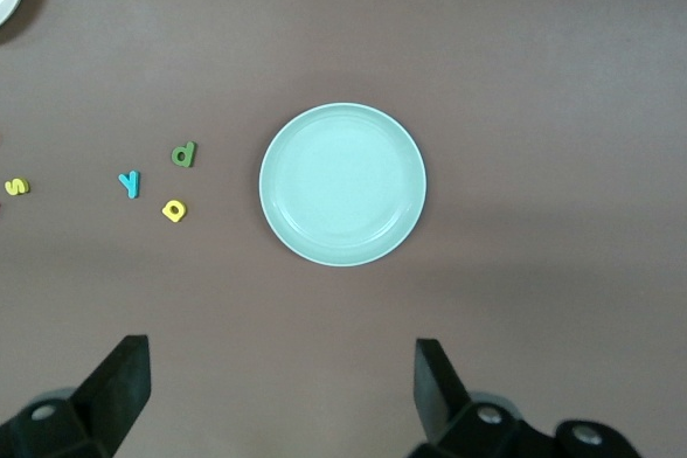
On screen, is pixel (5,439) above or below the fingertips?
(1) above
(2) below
2
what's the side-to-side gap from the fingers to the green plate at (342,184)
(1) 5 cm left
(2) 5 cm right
2
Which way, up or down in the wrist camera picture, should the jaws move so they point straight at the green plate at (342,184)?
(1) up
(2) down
1
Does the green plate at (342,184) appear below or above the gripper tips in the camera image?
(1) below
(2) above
2
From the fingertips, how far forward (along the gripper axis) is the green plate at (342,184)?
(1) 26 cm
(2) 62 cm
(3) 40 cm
3
